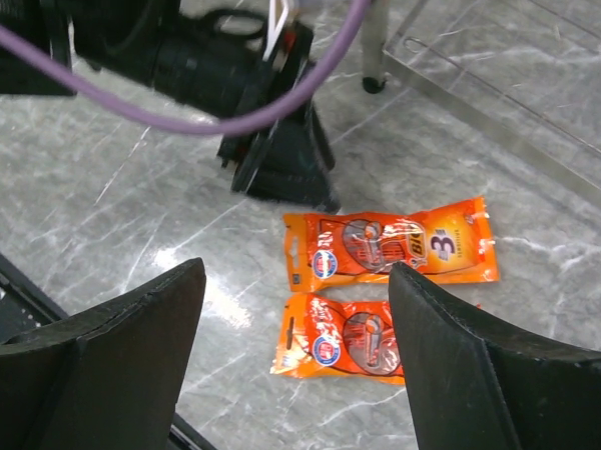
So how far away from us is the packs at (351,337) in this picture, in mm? 337 mm.
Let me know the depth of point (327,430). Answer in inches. 14 in.
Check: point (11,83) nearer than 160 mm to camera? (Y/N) N.
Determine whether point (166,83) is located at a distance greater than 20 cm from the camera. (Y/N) Y.
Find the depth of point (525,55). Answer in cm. 37 cm.
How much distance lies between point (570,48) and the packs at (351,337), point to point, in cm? 34 cm.
